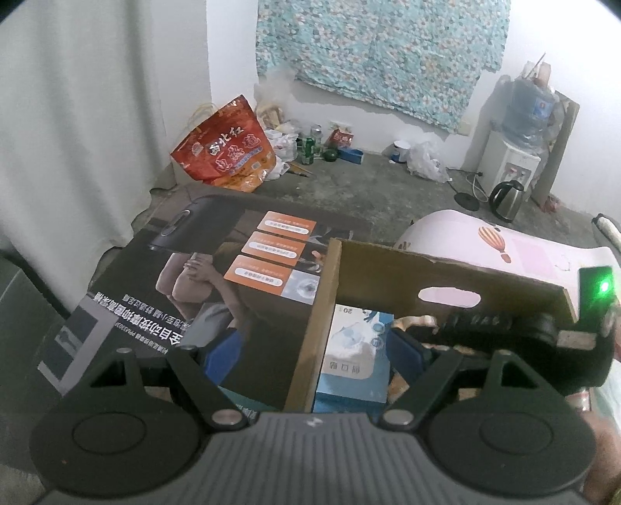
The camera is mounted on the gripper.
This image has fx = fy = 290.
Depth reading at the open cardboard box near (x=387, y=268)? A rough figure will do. 29 cm
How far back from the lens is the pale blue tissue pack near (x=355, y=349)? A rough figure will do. 30 cm
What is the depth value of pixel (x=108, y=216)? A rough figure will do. 88 cm
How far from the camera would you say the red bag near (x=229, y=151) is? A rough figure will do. 116 cm
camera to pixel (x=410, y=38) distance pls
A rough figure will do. 112 cm
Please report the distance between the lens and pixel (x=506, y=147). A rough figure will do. 125 cm
